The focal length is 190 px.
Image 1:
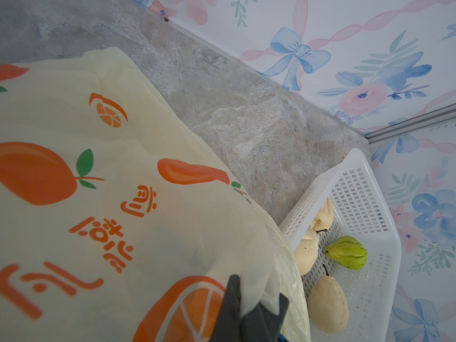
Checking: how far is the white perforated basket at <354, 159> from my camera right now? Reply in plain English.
That's 0.39 m.
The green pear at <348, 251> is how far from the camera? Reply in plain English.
Close to 0.40 m.
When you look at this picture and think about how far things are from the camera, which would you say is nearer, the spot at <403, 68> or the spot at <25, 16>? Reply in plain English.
The spot at <25, 16>, it seems.
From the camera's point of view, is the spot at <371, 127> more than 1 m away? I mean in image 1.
No.
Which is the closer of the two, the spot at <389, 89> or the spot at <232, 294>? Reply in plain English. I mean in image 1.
Looks like the spot at <232, 294>.
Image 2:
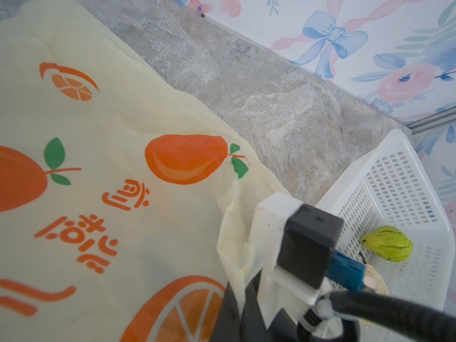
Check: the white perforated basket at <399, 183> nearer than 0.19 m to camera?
No.
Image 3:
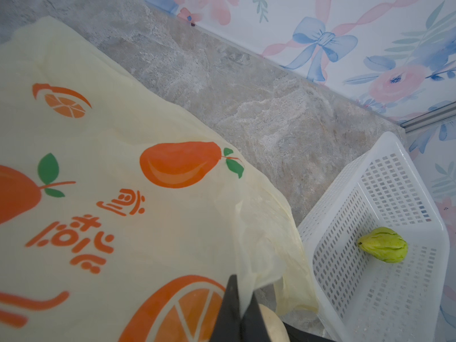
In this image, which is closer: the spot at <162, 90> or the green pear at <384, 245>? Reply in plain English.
The spot at <162, 90> is in front.
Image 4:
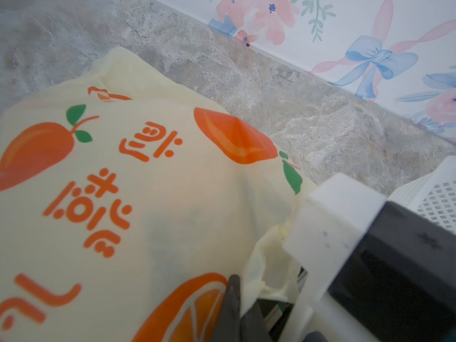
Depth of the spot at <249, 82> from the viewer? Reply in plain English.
Roughly 0.34 m.
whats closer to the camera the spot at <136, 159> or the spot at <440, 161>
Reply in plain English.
The spot at <136, 159>.
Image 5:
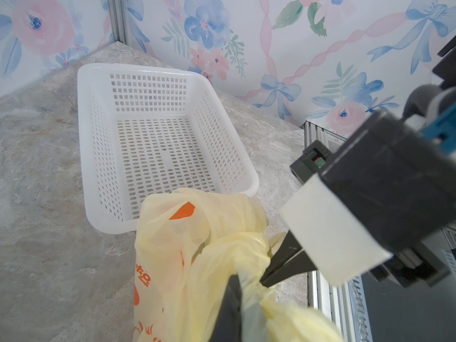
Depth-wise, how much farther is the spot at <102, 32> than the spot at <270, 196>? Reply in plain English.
0.14 m behind.
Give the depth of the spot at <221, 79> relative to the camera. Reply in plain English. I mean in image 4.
Roughly 0.33 m.
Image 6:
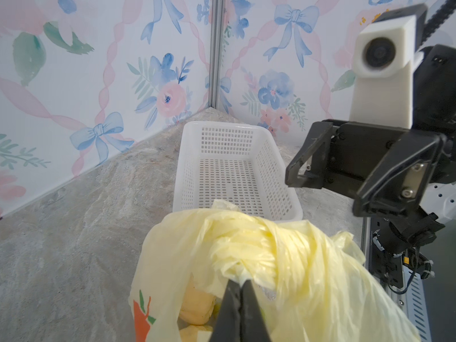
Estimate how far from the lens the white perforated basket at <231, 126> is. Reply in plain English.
I'd say 0.60 m.
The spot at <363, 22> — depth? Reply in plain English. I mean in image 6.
The spot at <363, 22> sits about 0.50 m away.
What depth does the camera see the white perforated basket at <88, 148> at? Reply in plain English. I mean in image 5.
It's 0.30 m away.
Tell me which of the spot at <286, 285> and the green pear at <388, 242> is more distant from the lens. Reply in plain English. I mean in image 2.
The green pear at <388, 242>, it's more distant.
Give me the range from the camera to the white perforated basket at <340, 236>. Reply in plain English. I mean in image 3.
Roughly 0.38 m.
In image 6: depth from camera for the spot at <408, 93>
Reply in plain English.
0.14 m, roughly.
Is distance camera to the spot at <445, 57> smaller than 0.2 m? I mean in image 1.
No.
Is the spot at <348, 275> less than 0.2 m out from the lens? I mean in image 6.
Yes.
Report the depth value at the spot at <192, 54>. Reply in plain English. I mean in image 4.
Estimated at 0.32 m.
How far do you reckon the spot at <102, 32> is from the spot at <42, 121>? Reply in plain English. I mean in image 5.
My estimate is 0.36 m.
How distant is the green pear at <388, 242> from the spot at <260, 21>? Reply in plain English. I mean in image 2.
It comes to 0.48 m.
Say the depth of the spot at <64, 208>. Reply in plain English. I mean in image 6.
0.45 m, roughly.
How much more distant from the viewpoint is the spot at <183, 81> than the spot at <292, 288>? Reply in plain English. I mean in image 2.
It's 0.20 m farther away.
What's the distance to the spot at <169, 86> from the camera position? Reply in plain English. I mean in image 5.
It's roughly 0.48 m from the lens.
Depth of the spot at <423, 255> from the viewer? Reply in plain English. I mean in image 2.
Estimated at 0.37 m.
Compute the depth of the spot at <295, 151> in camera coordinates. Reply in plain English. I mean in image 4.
About 0.34 m from the camera.
